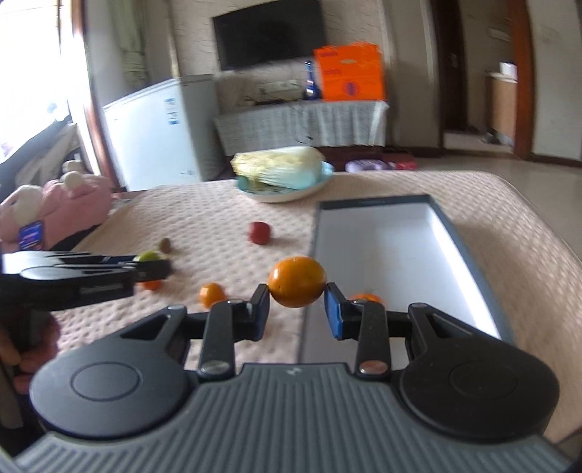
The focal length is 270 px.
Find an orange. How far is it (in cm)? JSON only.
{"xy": [295, 283], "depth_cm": 13.6}
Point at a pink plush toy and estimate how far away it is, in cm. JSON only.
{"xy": [71, 204], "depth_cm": 45.5}
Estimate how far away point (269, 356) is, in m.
0.230
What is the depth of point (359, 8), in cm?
155.8
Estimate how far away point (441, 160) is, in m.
1.989
